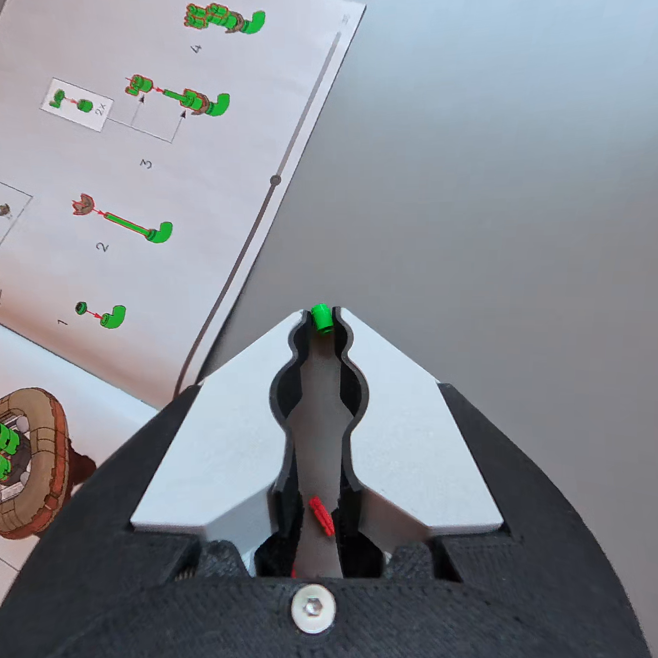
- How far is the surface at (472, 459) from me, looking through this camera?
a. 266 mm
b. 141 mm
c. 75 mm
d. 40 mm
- c
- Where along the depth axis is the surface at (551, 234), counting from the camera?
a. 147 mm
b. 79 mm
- a
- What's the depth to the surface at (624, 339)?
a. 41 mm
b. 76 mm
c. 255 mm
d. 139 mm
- d
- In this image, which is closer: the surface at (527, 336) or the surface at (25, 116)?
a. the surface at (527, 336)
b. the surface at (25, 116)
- a
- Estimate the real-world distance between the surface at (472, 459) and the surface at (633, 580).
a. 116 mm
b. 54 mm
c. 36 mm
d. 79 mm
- a
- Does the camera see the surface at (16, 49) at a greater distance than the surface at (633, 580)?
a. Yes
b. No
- a
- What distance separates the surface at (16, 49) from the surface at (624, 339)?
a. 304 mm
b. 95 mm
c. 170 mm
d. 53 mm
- a
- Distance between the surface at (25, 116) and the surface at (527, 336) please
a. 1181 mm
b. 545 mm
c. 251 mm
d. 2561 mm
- c
